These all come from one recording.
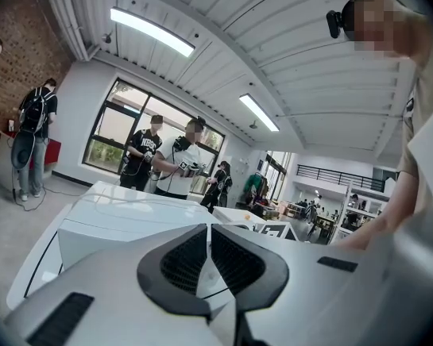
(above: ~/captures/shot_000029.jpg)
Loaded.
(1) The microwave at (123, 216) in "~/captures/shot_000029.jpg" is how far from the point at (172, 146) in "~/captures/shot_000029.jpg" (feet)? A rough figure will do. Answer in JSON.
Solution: {"result_ft": 3}
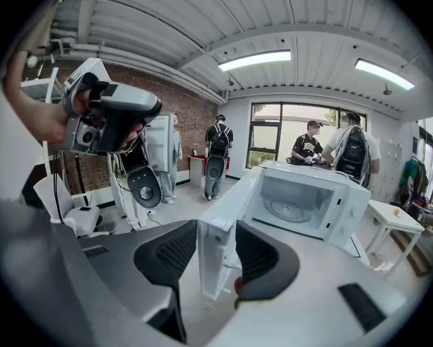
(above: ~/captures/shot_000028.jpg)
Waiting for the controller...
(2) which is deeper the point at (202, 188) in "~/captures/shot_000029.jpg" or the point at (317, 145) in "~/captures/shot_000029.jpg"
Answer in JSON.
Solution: {"result": "point at (202, 188) in \"~/captures/shot_000029.jpg\""}
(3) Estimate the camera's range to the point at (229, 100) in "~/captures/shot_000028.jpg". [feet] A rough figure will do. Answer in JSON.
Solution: {"result_ft": 10}
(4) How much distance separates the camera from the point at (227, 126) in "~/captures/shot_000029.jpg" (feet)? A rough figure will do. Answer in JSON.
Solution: {"result_ft": 12}
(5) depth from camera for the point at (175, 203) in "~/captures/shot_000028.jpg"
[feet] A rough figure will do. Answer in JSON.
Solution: {"result_ft": 7}
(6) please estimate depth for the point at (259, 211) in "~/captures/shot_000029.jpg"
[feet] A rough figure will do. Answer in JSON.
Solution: {"result_ft": 13}
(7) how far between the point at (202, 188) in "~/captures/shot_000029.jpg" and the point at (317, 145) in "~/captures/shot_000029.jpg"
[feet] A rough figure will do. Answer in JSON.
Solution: {"result_ft": 12}
